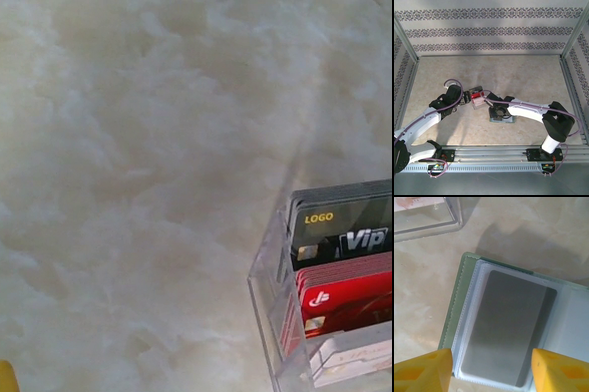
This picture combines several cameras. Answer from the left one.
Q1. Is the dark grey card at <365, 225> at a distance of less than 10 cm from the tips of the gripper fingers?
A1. No

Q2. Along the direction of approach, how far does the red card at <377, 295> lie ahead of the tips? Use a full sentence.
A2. Looking down the gripper's axis, the fingertips are behind the red card at <377, 295> by 4.1 in.

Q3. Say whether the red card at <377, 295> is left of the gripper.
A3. No

